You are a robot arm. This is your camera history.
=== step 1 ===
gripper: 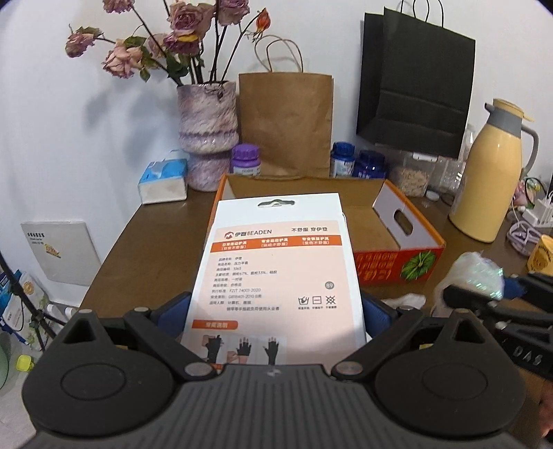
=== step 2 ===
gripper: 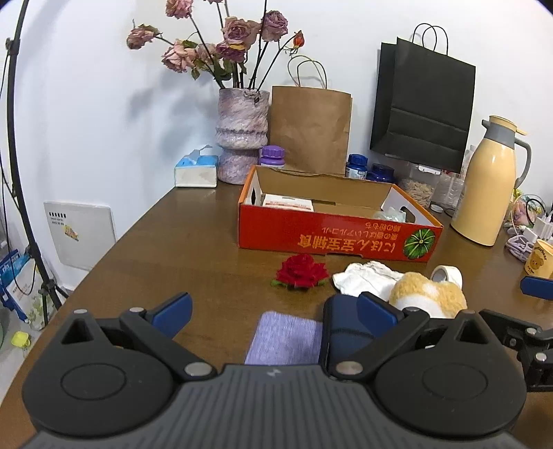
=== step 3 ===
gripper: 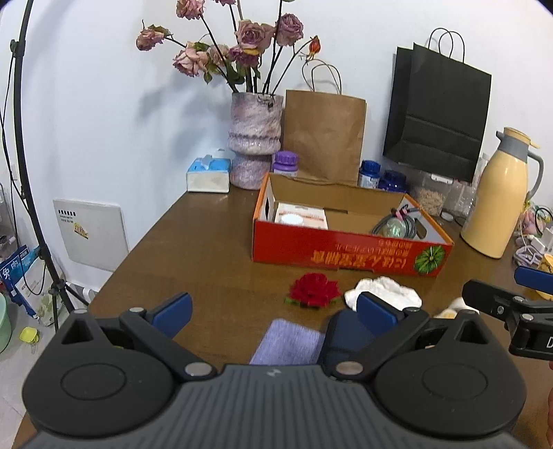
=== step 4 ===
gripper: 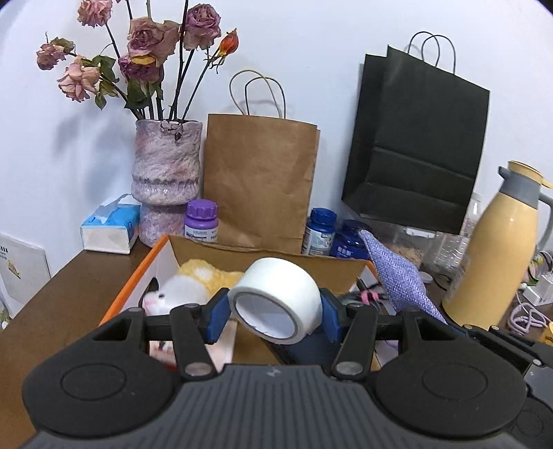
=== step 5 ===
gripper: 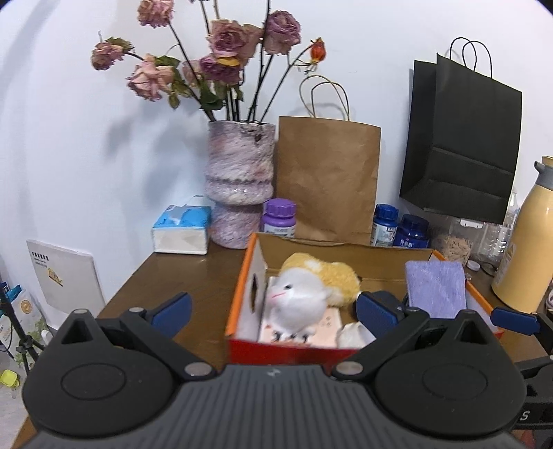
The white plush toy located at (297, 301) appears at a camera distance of 23.5 cm.
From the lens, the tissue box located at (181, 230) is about 43.4 cm away.
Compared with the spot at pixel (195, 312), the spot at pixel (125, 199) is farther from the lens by 27.3 cm.
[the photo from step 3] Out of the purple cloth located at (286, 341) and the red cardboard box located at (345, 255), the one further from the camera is the red cardboard box.
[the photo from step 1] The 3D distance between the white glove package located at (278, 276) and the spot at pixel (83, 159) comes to 76.3 cm.
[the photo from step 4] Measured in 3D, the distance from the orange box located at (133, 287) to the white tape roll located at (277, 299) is 20.1 cm.
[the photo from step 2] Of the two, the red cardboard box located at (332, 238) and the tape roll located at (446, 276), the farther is the red cardboard box.
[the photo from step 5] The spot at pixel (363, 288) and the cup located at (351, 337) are 17.7 cm apart.
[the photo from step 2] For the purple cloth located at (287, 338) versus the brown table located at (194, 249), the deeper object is the brown table.
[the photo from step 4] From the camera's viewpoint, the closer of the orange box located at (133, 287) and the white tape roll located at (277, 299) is the white tape roll.
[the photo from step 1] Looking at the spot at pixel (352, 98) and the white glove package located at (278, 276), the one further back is the spot at pixel (352, 98).
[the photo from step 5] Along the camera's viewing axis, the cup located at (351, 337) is 23.9 cm out.
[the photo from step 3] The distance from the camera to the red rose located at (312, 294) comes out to 29.1 cm.
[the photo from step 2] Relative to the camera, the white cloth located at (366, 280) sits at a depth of 31.3 cm.
